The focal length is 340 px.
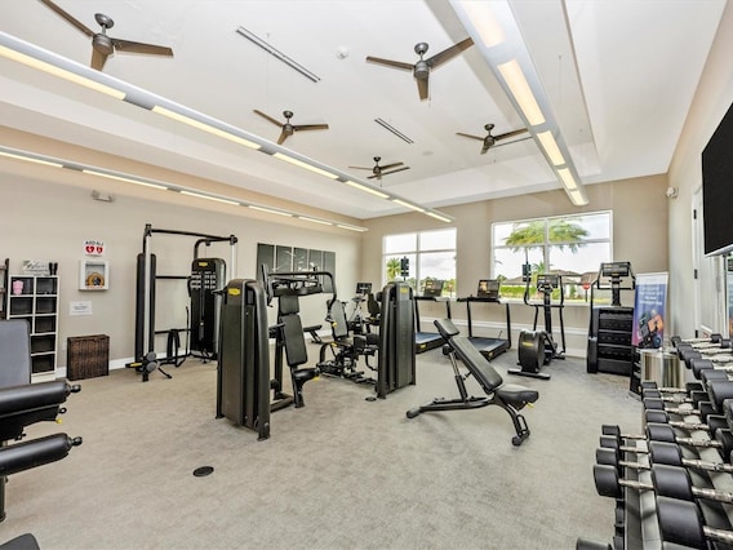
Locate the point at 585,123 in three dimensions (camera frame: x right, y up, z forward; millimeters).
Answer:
(3234, 2253, 5278)

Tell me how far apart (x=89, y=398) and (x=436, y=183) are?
7.71 meters

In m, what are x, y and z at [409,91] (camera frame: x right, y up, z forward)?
(0.56, 2.43, 4.58)

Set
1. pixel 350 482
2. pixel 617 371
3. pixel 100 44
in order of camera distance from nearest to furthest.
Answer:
pixel 350 482, pixel 100 44, pixel 617 371

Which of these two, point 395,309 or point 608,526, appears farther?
point 395,309

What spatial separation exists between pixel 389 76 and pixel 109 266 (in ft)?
17.6

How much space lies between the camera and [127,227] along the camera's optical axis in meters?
5.86

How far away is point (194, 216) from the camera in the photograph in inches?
268

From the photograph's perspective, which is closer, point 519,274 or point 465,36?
point 465,36

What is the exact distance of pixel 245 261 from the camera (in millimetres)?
7828

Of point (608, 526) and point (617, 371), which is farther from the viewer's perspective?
point (617, 371)

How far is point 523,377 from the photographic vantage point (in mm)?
5513

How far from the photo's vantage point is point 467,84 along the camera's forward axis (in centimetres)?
446

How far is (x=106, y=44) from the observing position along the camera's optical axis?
124 inches

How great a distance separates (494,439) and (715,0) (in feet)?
13.6

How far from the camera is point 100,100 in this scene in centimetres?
452

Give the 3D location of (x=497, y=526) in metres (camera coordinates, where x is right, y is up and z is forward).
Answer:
(0.77, -1.49, 2.09)

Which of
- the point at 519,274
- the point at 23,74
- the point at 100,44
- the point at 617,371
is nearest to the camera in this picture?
the point at 100,44

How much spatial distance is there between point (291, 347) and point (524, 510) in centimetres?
270

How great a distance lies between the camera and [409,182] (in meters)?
8.72

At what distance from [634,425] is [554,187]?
5236 millimetres

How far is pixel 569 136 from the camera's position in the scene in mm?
5797

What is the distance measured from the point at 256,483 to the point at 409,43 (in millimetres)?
4410
